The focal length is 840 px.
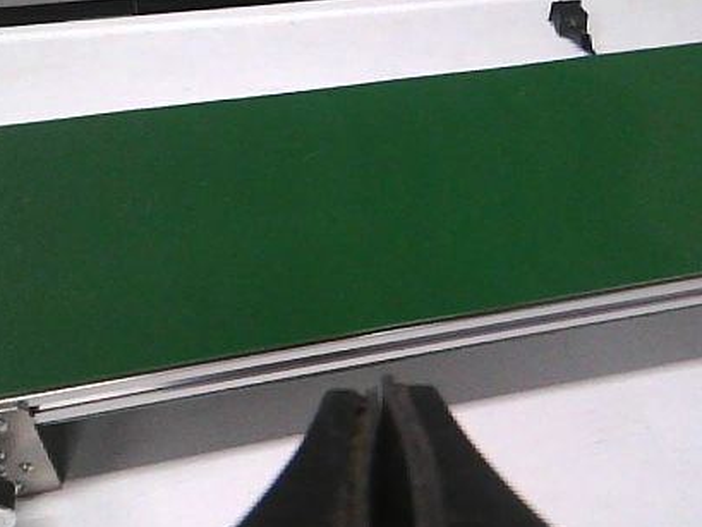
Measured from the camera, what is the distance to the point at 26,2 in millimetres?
563

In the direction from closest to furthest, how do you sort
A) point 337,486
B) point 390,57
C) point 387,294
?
point 337,486 → point 387,294 → point 390,57

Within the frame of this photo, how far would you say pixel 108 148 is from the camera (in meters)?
0.40

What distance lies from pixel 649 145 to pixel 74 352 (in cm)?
27.6

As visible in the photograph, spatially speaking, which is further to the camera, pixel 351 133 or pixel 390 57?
pixel 390 57

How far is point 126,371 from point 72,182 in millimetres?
105

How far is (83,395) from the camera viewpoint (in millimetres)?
320

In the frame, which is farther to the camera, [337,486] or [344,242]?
[344,242]

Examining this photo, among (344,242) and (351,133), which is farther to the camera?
(351,133)

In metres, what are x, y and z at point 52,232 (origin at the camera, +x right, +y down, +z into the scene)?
(-0.127, -0.013, 0.363)

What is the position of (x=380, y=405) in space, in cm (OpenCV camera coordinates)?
(0.4, 2.0, 11.6)

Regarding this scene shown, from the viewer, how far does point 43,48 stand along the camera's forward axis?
54.8 cm

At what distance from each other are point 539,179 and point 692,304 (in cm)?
8.7

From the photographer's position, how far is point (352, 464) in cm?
9.6

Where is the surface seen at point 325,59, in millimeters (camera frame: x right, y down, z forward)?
(-17, -134, 551)

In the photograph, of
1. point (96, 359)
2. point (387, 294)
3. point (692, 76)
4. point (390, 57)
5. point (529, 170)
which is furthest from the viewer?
point (390, 57)

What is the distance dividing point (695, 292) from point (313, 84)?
0.904 ft

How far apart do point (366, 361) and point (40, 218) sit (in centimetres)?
15.3

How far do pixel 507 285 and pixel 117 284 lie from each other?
160 millimetres

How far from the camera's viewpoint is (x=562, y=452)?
37.8 cm

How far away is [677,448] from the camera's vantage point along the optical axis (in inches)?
14.95

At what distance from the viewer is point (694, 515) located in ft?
1.18

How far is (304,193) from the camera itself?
0.38 metres
